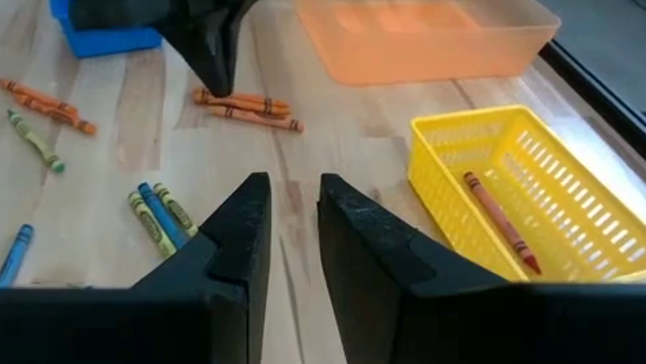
Can you tell me the distance from the gripper's fingers to the red crayon at pixel column 494, row 209? Answer in a sentence.

The red crayon at pixel column 494, row 209 is located 11.6 inches from the end effector's fingertips.

Is the fingertip distance to the green crayon at pixel column 53, row 162 shorter than 24 inches?

Yes.

How far off is the yellow slotted plastic bin at pixel column 593, row 243 from the fingertips in each gripper direction? Answer in a sentence.

The three-part move needed to put the fingertips on the yellow slotted plastic bin at pixel column 593, row 243 is 8.9 inches to the right, 5.2 inches down and 6.5 inches forward.

